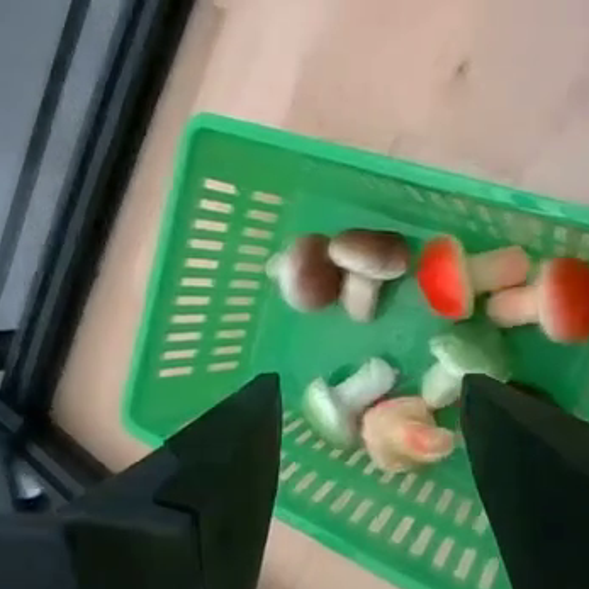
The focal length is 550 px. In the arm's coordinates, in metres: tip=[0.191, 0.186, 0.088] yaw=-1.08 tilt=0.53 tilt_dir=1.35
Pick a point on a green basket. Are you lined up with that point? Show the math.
Green basket: pixel (223, 255)
Going straight down, the gripper lands at: (452, 368)
Error right in the picture ≈ -0.083 m
Error up in the picture ≈ 0.039 m
Picture right, in the arm's axes = (cos(yaw), sin(yaw)) = (cos(-1.08), sin(-1.08)) = (0.471, -0.882)
Picture up, in the arm's axes = (-sin(yaw), cos(yaw)) = (0.882, 0.471)
Move = error right × picture right + error up × picture up = -0.083 × (0.471, -0.882) + 0.039 × (0.882, 0.471) = (-0.005, 0.092) m
Target = tip + move = (0.191, 0.186) + (-0.005, 0.092) = (0.186, 0.278) m
Length of the move = √((-0.005)² + 0.092²) = 0.092 m
Lined up (within 0.02 m)? 0.092 ≥ 0.02, so no
